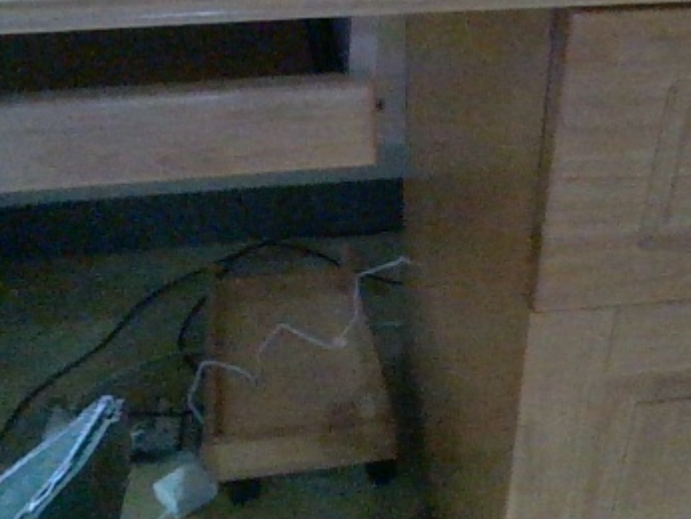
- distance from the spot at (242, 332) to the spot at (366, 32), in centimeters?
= 89.4
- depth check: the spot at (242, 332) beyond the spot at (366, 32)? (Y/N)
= Y
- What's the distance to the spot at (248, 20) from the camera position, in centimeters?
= 37.9
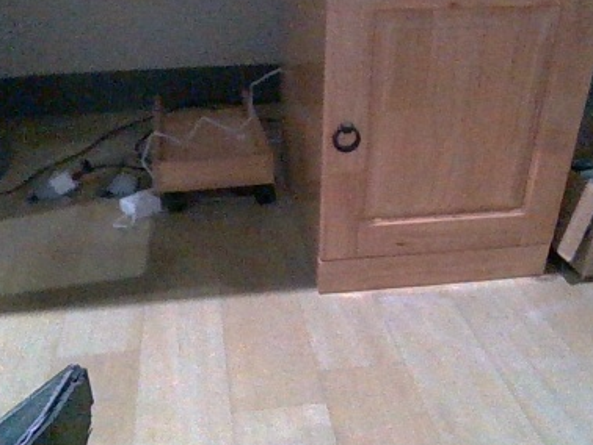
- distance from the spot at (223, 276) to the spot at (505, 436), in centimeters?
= 53.9
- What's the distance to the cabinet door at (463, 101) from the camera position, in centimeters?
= 90.9
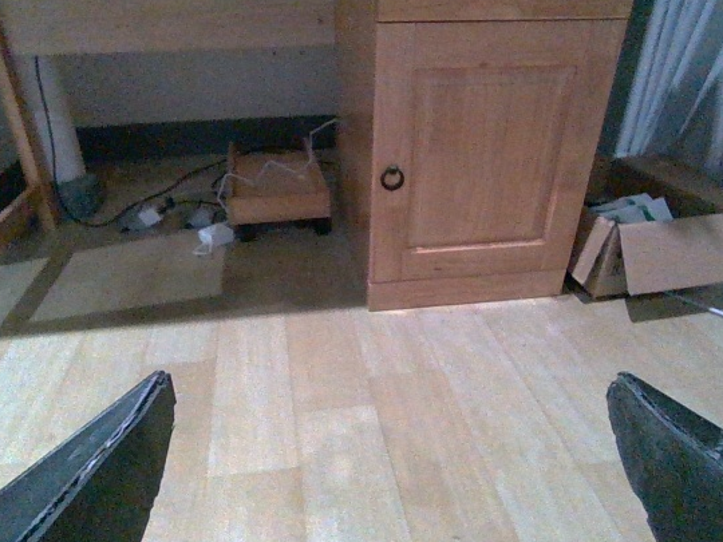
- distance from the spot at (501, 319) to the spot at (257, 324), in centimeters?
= 46.6
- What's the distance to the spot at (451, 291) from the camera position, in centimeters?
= 103.0
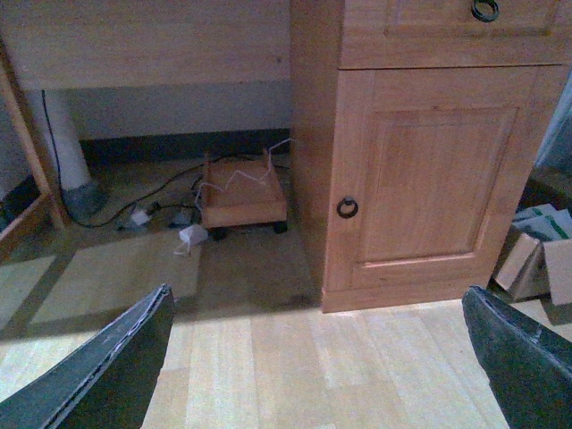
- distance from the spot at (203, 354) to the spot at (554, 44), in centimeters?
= 84.7
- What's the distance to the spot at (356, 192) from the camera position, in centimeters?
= 68.3
